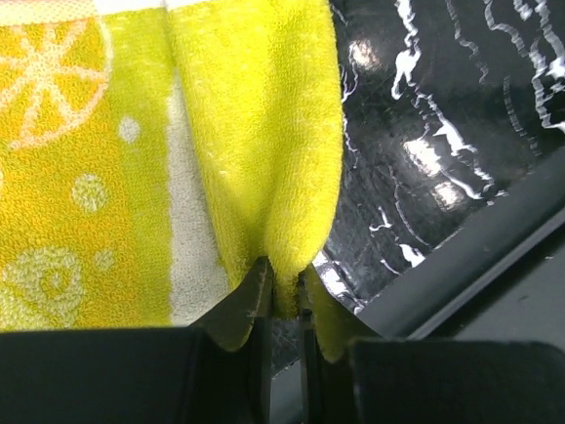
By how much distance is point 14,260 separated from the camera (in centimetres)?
13.8

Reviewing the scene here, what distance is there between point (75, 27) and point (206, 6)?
0.04 metres

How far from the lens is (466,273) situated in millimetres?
186

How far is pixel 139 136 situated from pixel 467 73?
0.14 m

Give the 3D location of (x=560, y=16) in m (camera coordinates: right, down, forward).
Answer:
(0.131, -0.092, 0.177)

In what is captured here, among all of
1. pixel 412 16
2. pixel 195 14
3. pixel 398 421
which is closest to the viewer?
pixel 398 421

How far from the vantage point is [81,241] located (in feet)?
0.46

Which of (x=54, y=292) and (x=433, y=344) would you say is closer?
(x=433, y=344)

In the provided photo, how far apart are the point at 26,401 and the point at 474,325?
0.20m

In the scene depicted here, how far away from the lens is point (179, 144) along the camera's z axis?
143 mm

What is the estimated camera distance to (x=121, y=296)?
145 millimetres

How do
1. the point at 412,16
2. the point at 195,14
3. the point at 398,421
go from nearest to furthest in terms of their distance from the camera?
the point at 398,421
the point at 195,14
the point at 412,16

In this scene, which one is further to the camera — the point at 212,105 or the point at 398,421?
the point at 212,105

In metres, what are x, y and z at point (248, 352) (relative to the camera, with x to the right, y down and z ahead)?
(-0.006, 0.025, 0.068)

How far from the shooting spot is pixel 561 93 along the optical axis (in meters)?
0.18

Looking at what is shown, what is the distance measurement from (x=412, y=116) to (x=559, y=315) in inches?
5.25

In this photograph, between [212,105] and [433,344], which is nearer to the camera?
[433,344]

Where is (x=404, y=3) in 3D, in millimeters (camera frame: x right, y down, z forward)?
(52, -88, 161)

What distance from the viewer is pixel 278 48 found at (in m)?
0.14

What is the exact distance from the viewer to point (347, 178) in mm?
165

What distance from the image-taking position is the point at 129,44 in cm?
13.7

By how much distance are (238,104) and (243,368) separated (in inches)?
4.10
